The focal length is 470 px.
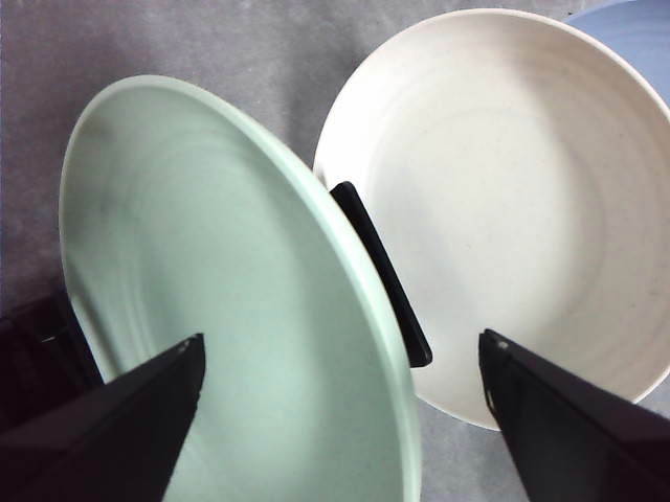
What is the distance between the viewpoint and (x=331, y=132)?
264 millimetres

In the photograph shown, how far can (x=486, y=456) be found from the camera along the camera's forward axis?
0.322m

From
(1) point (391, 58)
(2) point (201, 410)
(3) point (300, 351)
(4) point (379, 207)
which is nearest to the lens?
(3) point (300, 351)

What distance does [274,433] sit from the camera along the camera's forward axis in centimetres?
17.5

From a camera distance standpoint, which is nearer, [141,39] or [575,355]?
[575,355]

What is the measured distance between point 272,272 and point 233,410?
0.072m

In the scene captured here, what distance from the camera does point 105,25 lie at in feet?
0.991

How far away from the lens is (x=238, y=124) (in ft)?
0.376

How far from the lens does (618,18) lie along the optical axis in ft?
0.960

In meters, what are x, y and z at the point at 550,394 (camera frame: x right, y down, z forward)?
(0.042, 0.029, 0.097)

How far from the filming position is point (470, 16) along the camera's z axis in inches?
7.78

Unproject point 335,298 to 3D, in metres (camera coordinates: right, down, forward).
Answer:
(-0.002, 0.013, 0.129)

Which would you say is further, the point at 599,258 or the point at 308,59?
the point at 308,59

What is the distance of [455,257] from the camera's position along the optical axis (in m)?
0.255

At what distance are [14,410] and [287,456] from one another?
0.438ft

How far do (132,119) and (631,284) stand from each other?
19.8 cm

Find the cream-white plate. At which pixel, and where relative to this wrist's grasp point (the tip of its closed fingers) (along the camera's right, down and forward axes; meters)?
(504, 200), offset (0.078, -0.052, 0.097)

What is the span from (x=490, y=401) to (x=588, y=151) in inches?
4.84
